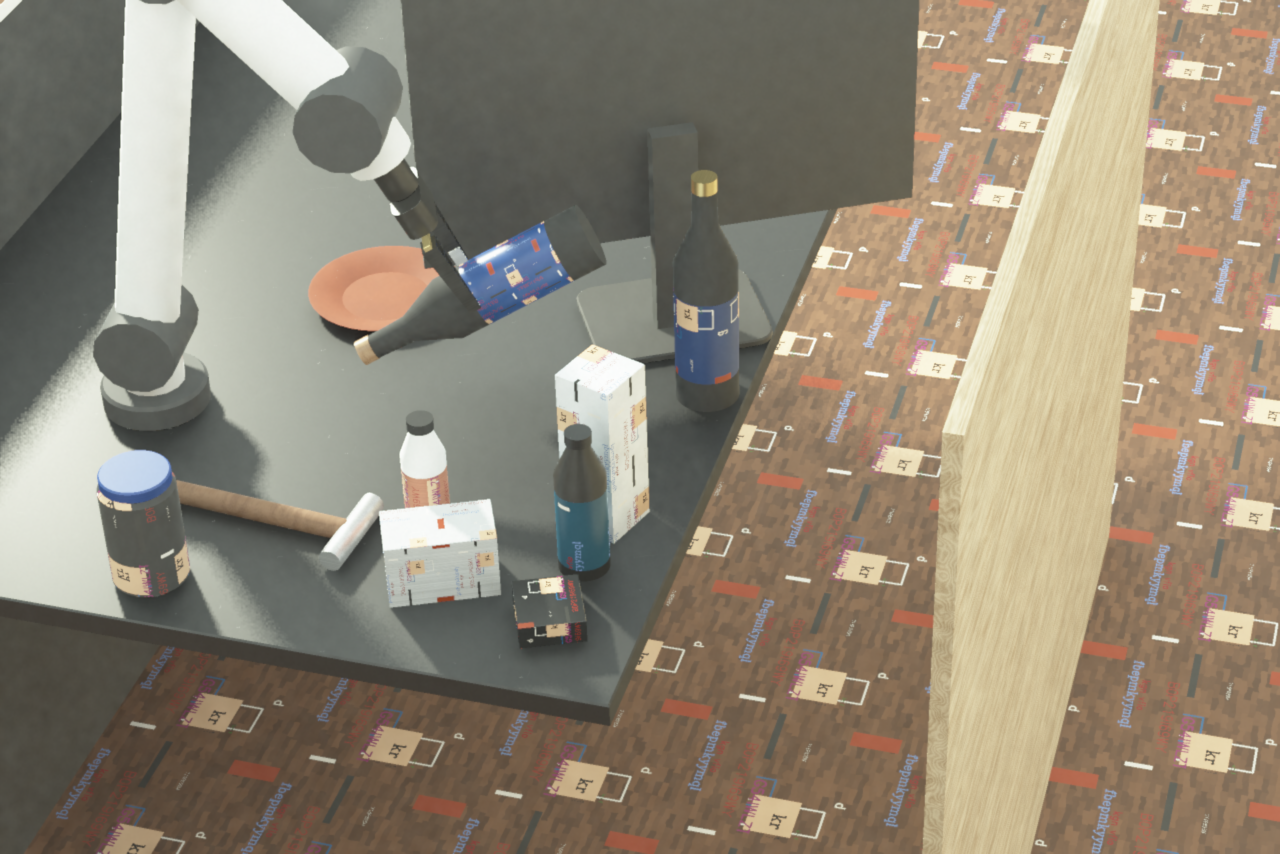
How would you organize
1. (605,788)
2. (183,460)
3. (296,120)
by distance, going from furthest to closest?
(605,788)
(183,460)
(296,120)

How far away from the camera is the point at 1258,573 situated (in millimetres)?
4331

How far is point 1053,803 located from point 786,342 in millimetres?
1223

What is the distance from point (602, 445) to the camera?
2972mm

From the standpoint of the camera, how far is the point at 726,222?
3331 mm

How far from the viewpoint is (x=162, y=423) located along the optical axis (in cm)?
323.3

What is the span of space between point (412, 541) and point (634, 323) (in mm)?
565

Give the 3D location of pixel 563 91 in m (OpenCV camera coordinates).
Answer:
(-0.089, -0.389, 3.174)

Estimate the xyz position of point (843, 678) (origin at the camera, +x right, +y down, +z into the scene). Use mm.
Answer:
(309, 382, 4158)

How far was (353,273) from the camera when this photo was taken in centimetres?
349.1

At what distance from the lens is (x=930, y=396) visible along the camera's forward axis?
473.9 centimetres

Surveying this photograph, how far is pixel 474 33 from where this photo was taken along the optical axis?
10.185 ft

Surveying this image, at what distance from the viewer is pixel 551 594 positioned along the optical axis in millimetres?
2934

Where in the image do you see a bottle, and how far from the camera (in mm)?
(581, 507), 2934 mm

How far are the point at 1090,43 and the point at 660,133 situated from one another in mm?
510

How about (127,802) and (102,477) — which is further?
(127,802)

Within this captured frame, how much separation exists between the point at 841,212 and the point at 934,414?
0.670 m

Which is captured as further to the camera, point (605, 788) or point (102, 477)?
point (605, 788)
